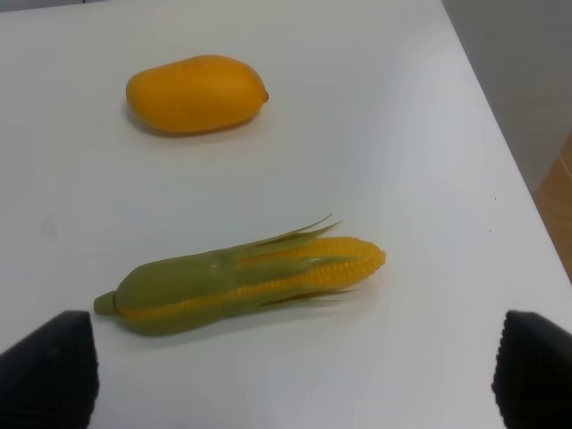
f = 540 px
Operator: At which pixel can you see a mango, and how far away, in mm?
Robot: (197, 93), 446 millimetres
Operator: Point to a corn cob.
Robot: (241, 281)
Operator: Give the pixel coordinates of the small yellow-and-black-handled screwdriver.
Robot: Not visible.
